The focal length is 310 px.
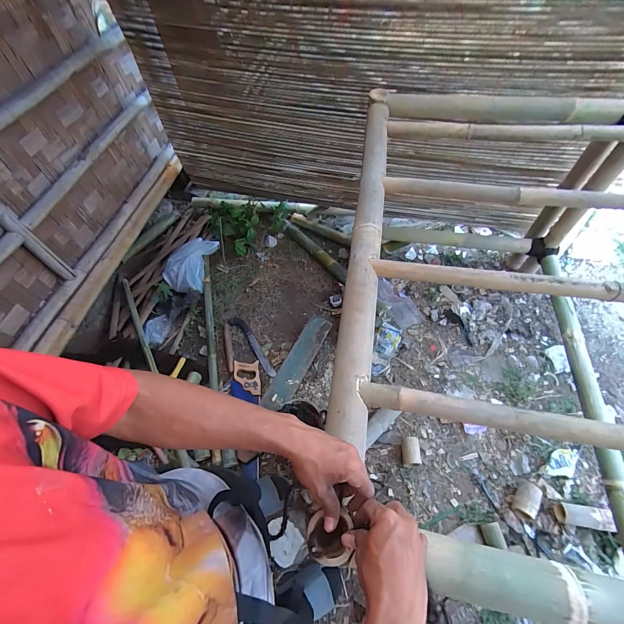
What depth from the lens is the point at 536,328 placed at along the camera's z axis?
1.55m

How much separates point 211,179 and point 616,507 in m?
2.29

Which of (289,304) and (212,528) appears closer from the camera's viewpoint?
(212,528)

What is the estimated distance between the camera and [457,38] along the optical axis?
3.516 ft

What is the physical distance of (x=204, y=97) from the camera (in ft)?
4.98

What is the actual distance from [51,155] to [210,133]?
28.97 inches

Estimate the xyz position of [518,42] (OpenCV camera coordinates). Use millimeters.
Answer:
(702, -916, 1068)

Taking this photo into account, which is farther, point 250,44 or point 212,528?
point 250,44

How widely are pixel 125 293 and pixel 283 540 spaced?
4.811ft

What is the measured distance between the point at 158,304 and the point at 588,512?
203.1cm

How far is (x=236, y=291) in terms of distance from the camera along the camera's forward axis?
5.864 ft

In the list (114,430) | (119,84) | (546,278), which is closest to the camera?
(114,430)

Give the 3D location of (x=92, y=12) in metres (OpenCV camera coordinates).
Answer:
(-0.912, -1.247, 1.307)

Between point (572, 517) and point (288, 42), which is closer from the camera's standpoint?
point (572, 517)

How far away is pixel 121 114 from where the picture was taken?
1.50 metres

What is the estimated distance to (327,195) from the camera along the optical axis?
180.0 cm

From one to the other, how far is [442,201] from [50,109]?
68.07 inches

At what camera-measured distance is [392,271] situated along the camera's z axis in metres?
0.71

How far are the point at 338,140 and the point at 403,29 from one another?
18.03 inches

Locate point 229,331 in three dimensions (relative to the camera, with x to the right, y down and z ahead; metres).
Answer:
(-0.432, 0.100, 1.640)

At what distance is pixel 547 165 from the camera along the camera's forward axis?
1.37 meters

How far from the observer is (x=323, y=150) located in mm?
1527

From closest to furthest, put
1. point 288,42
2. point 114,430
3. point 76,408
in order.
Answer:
point 76,408 < point 114,430 < point 288,42
